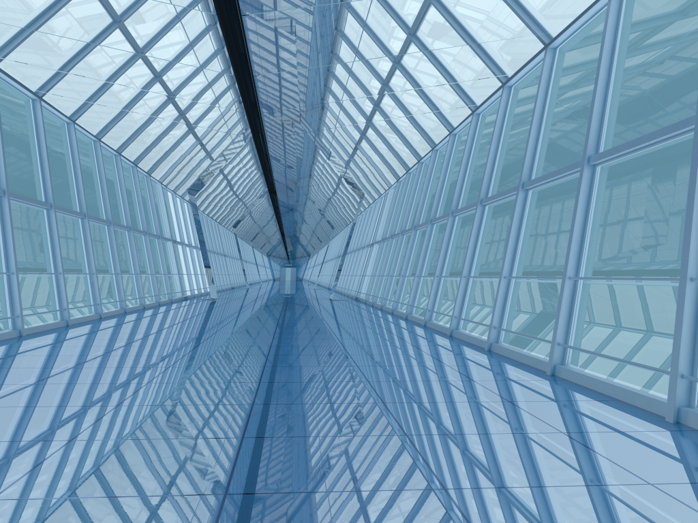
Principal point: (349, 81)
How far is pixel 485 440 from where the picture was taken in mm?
3488

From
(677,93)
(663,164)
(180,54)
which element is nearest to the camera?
(180,54)

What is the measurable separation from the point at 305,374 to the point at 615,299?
31.7 metres

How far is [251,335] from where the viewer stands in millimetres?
9455

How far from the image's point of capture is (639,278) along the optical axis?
16.2ft

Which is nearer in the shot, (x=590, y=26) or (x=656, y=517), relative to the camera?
(x=656, y=517)

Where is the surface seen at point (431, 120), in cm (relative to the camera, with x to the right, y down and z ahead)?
(186, 88, 1307)

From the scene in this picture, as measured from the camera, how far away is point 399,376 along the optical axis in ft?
18.8

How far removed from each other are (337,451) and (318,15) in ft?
14.1

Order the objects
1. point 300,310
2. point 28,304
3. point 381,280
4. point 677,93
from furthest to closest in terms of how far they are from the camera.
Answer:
1. point 677,93
2. point 28,304
3. point 381,280
4. point 300,310

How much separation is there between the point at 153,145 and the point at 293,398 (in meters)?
11.4

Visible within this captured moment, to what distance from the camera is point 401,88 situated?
10.1m

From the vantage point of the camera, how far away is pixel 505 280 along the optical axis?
807cm

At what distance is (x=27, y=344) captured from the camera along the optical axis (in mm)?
8042

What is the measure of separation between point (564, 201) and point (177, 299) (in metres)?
21.3

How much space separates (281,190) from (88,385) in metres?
14.0

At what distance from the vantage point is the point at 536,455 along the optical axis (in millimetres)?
3218

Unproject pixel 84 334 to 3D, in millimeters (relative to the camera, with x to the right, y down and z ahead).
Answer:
(-4292, 4102, 9353)

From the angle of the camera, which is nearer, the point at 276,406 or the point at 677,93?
the point at 276,406

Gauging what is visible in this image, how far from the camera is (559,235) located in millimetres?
30411

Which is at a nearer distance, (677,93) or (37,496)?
(37,496)

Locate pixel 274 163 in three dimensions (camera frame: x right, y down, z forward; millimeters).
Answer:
(-1854, 2020, 14334)

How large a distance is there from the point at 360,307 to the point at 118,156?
29.2 feet
